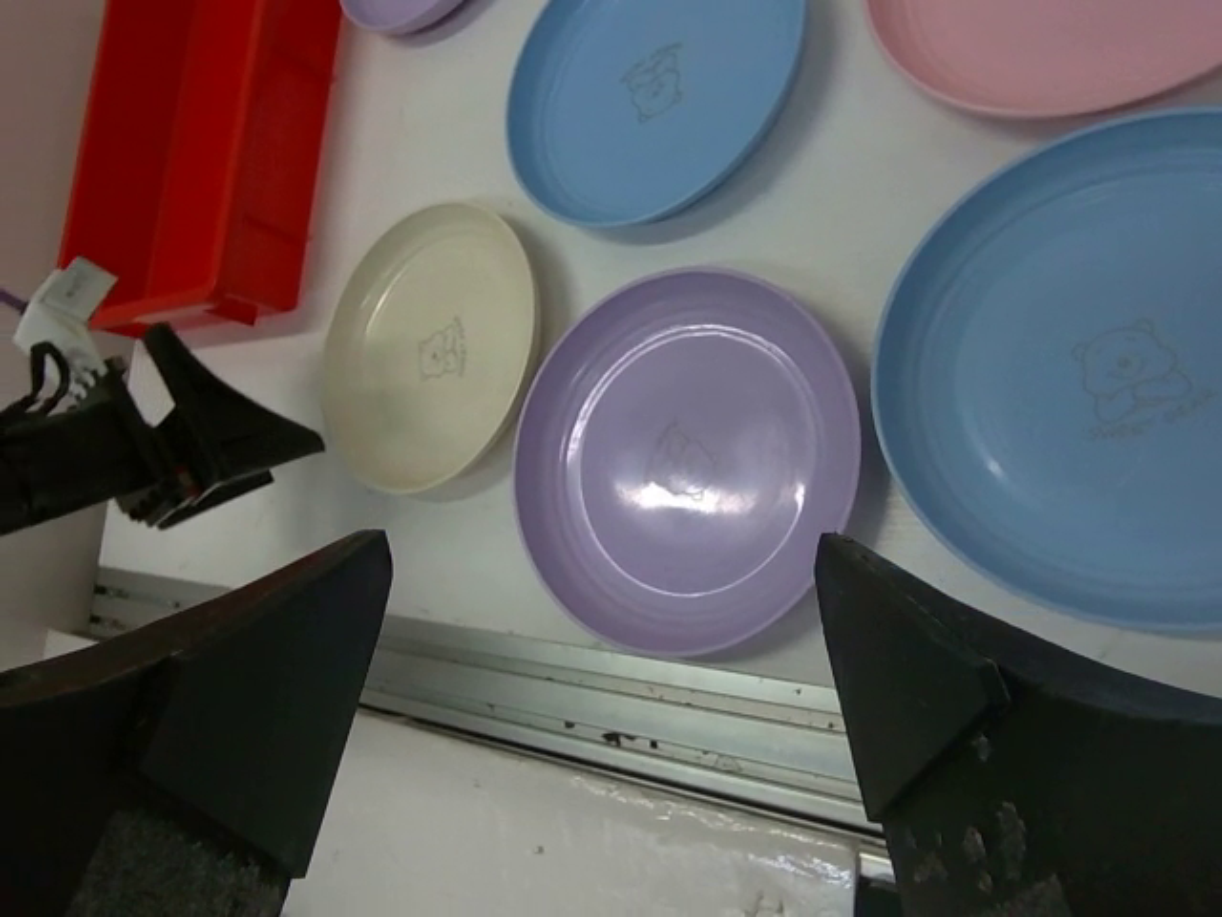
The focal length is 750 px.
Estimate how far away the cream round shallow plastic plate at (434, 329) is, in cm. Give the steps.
Real size ≈ 20.2 cm
Edge pixels: (385, 490), (479, 207)
Size in pixels = √((479 − 385)² + (490 − 207)²) = 298 px
Depth = focal length × real size ÷ size in pixels = 750 × 20.2 ÷ 298 = 50.8 cm
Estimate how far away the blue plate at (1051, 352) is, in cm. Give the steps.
Real size ≈ 18.6 cm
Edge pixels: (1047, 148), (1047, 602)
Size in pixels = 602 − 148 = 454 px
Depth = focal length × real size ÷ size in pixels = 750 × 18.6 ÷ 454 = 30.7 cm
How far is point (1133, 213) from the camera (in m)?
0.30
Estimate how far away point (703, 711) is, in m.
0.37
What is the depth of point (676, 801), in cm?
36.9
